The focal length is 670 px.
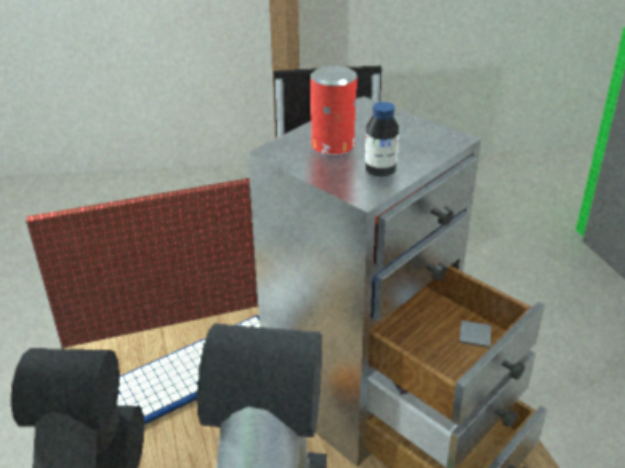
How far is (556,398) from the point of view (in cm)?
237.3

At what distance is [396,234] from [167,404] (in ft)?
2.001

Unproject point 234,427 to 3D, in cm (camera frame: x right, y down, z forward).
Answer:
(-7.8, 19.0, 67.9)

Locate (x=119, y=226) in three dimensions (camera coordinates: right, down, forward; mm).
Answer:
(-435, -15, 1488)

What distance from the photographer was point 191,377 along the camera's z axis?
4.406ft

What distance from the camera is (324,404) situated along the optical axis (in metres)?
1.189

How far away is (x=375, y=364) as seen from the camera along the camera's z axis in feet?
3.533

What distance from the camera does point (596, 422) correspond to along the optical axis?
90.38 inches

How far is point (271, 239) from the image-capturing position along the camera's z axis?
3.539 feet

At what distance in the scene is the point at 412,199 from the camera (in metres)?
0.948

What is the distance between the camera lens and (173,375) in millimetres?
1342

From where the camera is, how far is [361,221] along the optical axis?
2.971 ft

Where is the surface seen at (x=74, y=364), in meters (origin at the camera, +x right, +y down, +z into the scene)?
(-0.302, 0.165, 0.850)

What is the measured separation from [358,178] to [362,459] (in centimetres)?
52.8
